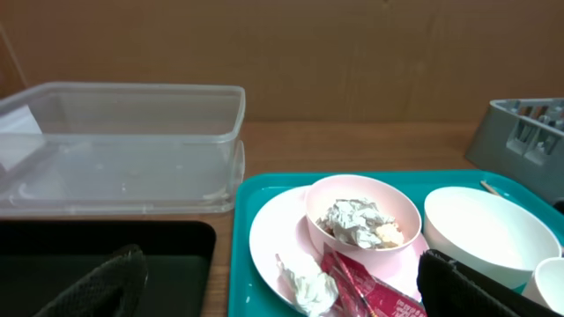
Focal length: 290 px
* **L/R offset from the fingertips to the red wrapper:** right 7 cm
* **the teal tray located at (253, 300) L/R of the gripper:** left
* **fingertip-to-white cup lateral offset:** right 18 cm
* **finger-to-plate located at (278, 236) gap:** 23 cm
* **Fingers up or down in cam image for the teal tray:** down
* **Wrist image vertical direction from the tool axis for the white cup:** down
